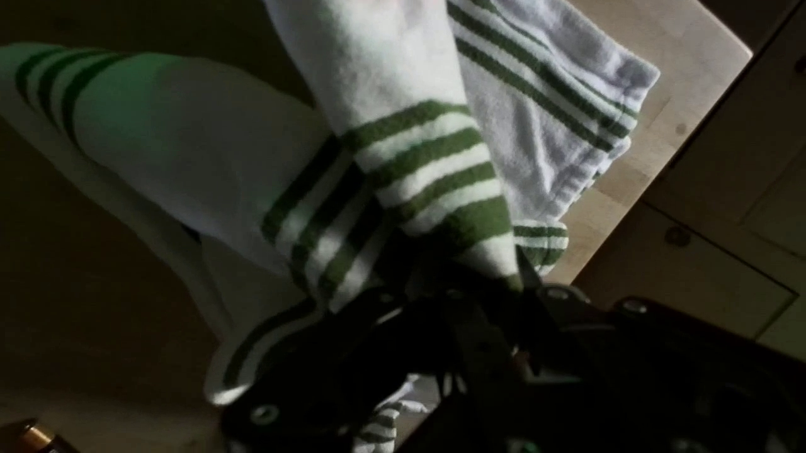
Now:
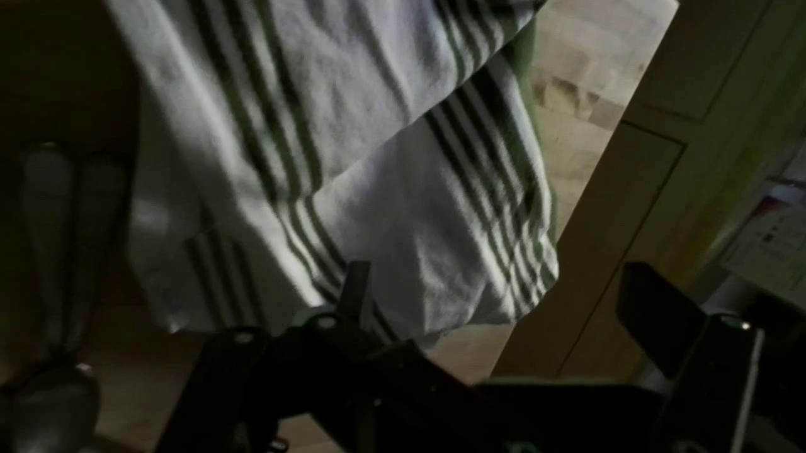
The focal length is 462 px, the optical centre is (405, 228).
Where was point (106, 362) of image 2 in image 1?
out of view
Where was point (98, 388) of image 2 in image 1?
out of view
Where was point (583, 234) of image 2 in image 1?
hidden
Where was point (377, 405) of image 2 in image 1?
on the gripper
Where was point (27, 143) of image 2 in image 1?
out of view
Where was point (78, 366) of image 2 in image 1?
out of view
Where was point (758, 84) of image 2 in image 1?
out of view
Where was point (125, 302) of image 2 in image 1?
out of view
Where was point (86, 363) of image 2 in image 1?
out of view
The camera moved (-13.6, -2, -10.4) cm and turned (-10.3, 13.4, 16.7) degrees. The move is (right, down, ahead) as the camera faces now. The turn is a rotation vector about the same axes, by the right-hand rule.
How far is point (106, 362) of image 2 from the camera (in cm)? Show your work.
Same point in image 1: out of view, so can't triangulate
Depth by eye ≈ 28.3 cm
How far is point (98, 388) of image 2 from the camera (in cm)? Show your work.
Same point in image 1: out of view, so can't triangulate
Depth by eye ≈ 28.7 cm
